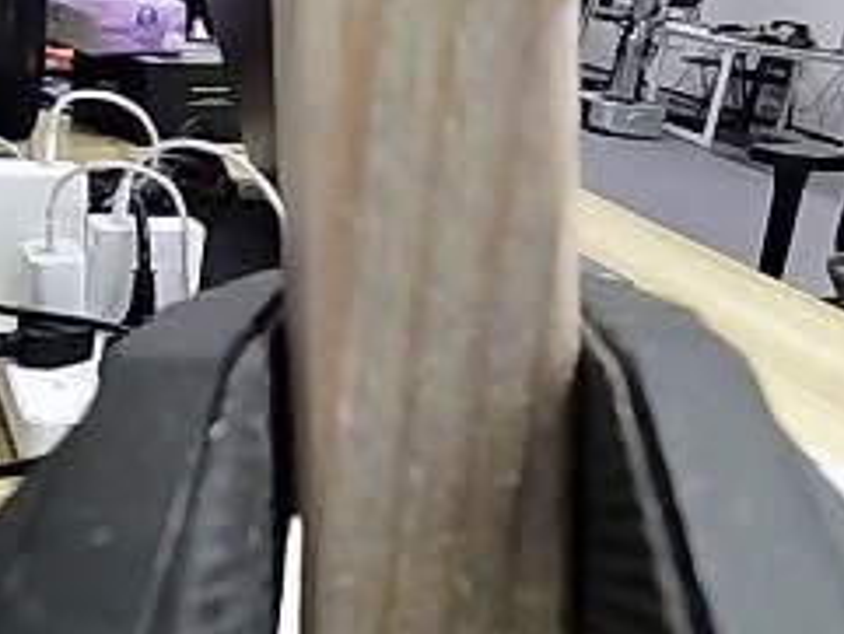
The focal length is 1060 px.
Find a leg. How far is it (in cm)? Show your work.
Pixel: (429, 562)
Opposite edges: (299, 493), (565, 493)
Size in pixels = 565 - 299 = 266 px
True size ≈ 2.1 cm
Depth = focal length · true size / size in pixels = 1060 · 2.1 / 266 = 8.4 cm
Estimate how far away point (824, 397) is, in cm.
75.5
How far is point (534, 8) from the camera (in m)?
0.079
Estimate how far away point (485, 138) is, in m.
0.079
